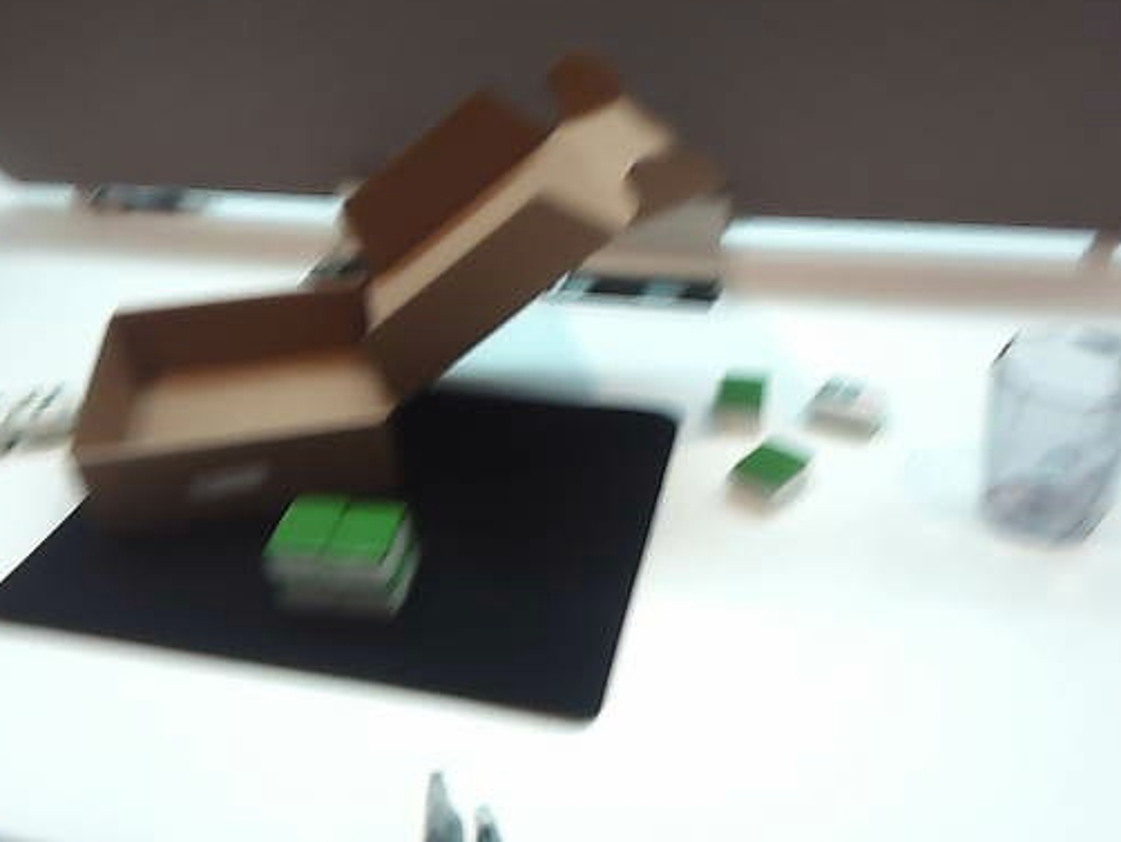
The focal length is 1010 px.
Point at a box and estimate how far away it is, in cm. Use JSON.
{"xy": [231, 405], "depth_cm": 74.5}
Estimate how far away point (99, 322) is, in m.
0.875
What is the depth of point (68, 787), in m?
0.481
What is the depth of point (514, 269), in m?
0.581
